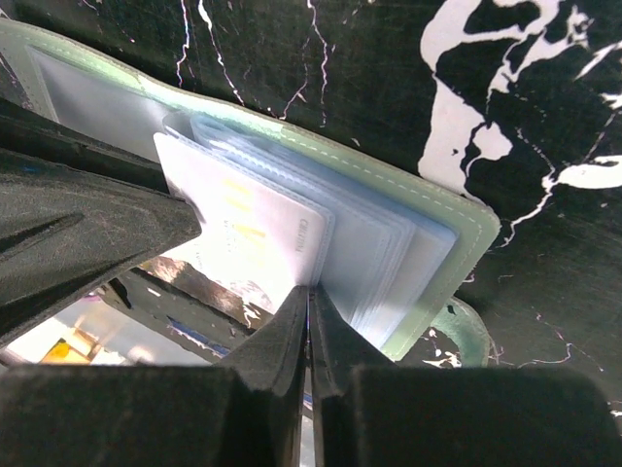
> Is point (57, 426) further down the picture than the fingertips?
Yes
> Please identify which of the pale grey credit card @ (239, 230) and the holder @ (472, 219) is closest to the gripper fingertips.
The pale grey credit card
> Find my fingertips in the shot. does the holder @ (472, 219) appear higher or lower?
Higher
